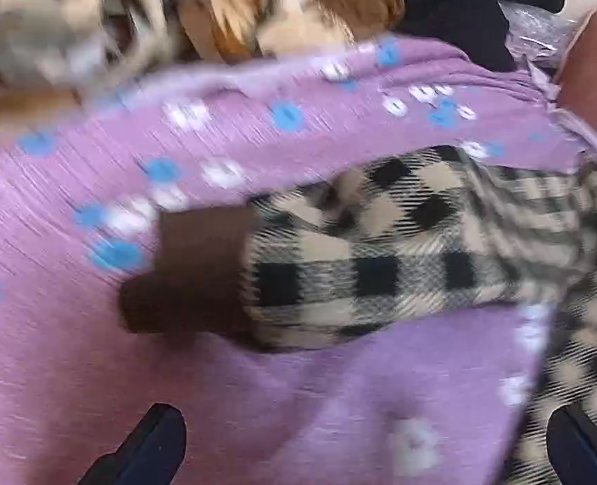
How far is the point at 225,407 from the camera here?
0.156 metres

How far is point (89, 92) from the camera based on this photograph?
0.242 meters

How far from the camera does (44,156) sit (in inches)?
8.23

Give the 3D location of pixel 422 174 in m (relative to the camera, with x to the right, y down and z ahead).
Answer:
(0.047, -0.027, 0.158)

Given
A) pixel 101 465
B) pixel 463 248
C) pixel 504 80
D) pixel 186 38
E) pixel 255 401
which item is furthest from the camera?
pixel 504 80

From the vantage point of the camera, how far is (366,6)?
40.4cm

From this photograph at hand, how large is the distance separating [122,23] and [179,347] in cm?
22.4

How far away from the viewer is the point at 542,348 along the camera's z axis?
0.713 ft

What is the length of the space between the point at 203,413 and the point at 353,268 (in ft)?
0.273

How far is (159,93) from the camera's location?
268mm

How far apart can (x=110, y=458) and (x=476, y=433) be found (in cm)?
16.1

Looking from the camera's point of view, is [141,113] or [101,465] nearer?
[101,465]

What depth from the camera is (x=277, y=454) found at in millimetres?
147

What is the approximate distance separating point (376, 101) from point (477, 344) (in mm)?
212

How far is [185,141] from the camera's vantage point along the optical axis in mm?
251

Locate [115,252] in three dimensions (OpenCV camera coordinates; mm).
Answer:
(-88, 3, 193)

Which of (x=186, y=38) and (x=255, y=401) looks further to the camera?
(x=186, y=38)

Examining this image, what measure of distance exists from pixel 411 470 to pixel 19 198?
0.752 ft

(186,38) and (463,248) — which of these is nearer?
(463,248)

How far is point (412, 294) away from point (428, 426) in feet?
0.272

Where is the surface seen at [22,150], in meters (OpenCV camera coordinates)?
(-0.160, -0.056, 0.205)

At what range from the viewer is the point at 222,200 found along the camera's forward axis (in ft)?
0.769

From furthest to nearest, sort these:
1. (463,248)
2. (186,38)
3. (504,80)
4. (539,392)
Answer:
(504,80) → (186,38) → (539,392) → (463,248)
